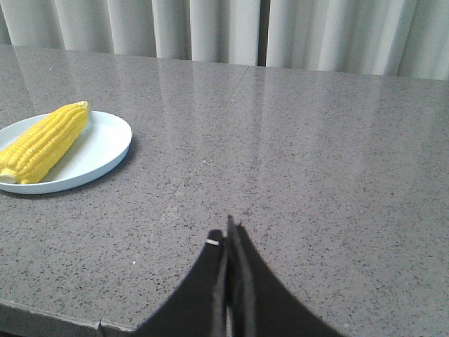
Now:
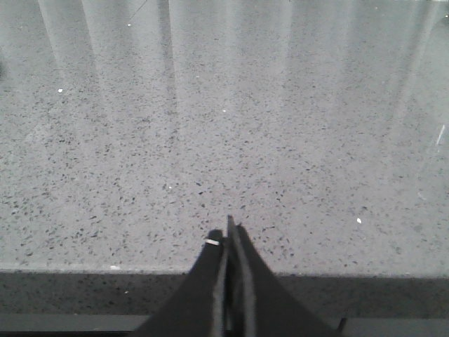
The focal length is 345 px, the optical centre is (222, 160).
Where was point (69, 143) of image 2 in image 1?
[190, 228]
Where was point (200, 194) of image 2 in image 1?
hidden
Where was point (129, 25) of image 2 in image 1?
[232, 101]
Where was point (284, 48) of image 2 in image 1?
[369, 141]
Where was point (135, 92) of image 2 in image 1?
[238, 180]
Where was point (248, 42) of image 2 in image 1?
[336, 131]
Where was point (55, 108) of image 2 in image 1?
[179, 191]
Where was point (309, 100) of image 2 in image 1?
[388, 209]
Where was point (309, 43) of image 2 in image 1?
[394, 137]
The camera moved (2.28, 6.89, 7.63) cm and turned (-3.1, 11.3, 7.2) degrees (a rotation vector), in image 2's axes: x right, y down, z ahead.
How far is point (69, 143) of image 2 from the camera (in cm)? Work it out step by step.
Same point in image 1: (190, 228)
Lens distortion: small
Corrected for the turn = (190, 228) rotated by (3.1, -11.3, -7.2) degrees = (128, 219)
Disparity in y = 219 - 143 = 76 px
Pixels from centre = 219 - 160 = 59 px
Depth = (focal length · move down - pixels from centre · move ahead) / disparity = (345 · 6.89 - 59 · 7.63) / 76 = (2377.05 - 450.17) / 76 = 1926.88 / 76 = 25.4 cm
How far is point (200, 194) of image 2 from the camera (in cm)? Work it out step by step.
Same point in image 1: hidden, so can't triangulate
Depth ≈ 21.1 cm
